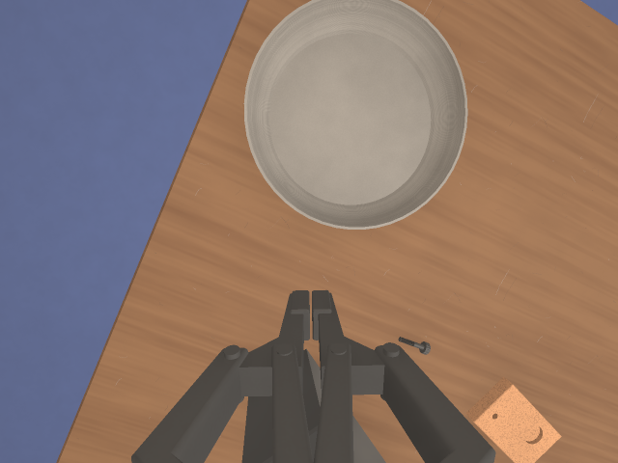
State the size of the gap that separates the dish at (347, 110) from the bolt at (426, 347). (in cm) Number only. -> 9.8
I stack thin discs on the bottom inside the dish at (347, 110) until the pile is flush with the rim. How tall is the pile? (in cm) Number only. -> 2.0
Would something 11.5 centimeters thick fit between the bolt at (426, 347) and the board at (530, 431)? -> No.
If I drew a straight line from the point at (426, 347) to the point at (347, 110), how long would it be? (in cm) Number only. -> 19.3
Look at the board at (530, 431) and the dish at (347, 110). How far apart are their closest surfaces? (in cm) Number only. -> 17.8
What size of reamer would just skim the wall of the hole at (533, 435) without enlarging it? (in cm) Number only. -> 1.7
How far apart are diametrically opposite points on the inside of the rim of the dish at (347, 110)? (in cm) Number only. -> 14.5
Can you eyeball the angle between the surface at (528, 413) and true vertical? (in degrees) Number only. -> 90
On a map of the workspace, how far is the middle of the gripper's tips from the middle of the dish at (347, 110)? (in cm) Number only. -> 10.3
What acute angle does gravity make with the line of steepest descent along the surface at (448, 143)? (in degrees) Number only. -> 34
